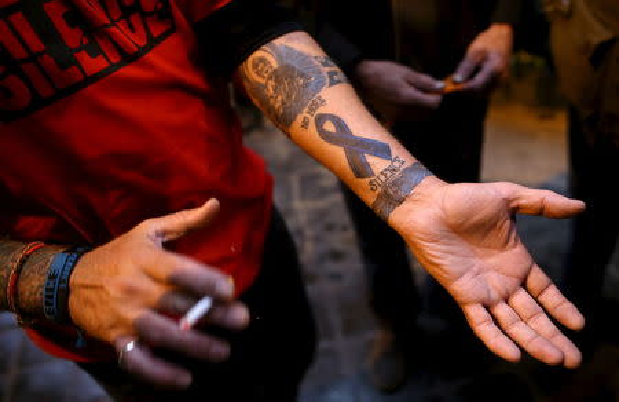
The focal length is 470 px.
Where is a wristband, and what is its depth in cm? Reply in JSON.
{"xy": [59, 285], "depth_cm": 40.4}
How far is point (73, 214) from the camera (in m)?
0.446
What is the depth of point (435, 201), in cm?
46.3
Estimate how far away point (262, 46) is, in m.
0.489
